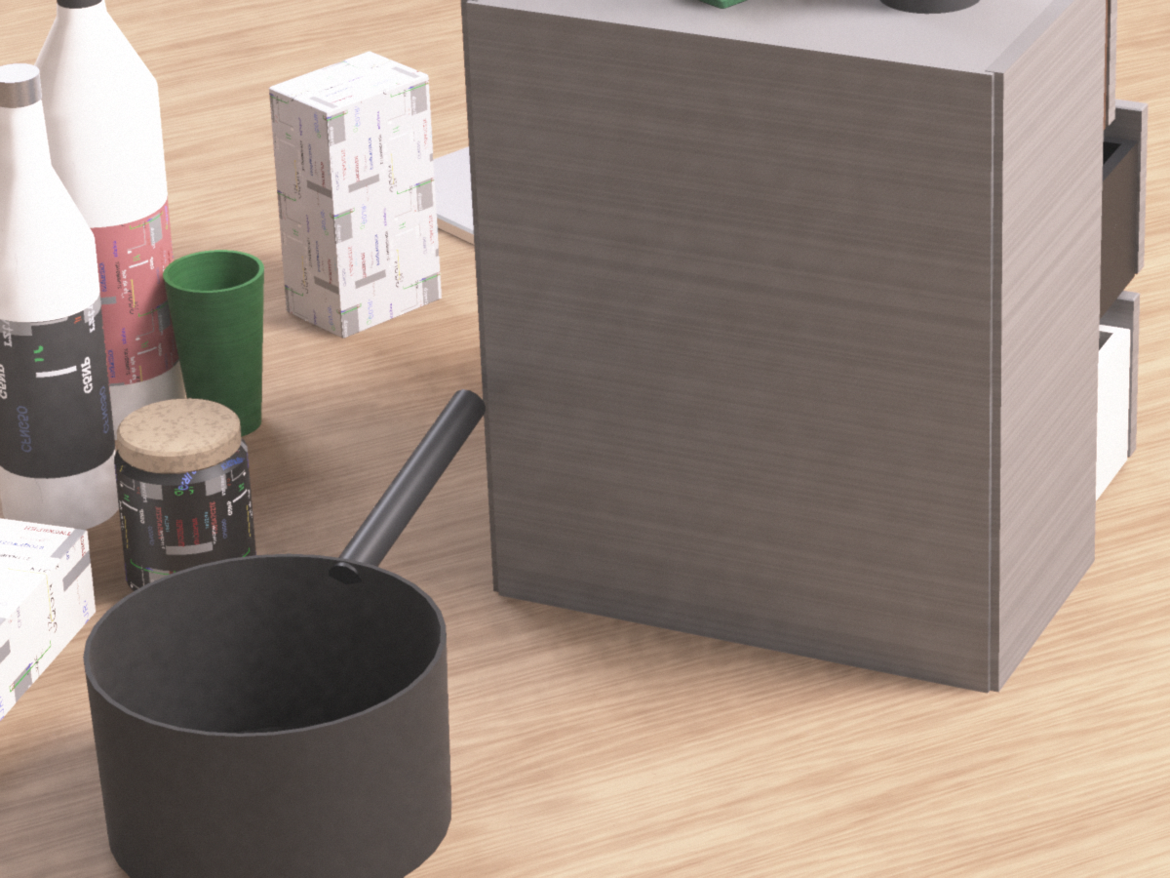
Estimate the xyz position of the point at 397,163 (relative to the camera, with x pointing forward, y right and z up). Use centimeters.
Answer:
(288.0, -13.0, 19.0)

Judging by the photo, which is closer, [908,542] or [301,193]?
[908,542]

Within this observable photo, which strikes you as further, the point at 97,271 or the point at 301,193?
the point at 301,193

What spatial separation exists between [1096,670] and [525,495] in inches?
14.14

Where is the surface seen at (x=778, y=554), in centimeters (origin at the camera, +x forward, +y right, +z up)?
(246.3, 11.4, -6.8)

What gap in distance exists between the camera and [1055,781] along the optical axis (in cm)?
235.2

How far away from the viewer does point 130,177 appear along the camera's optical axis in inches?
106.18

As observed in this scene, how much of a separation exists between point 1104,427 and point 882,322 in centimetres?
30.2

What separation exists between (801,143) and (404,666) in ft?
1.224

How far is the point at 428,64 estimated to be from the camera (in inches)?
131.60

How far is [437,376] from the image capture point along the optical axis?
2842mm

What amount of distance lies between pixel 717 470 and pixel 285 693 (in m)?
0.285

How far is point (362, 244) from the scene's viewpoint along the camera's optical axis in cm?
288.2

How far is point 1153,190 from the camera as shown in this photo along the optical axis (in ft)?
10.070

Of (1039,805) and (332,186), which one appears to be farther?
(332,186)

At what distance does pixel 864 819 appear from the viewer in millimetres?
2325

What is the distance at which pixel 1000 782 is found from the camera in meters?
2.354
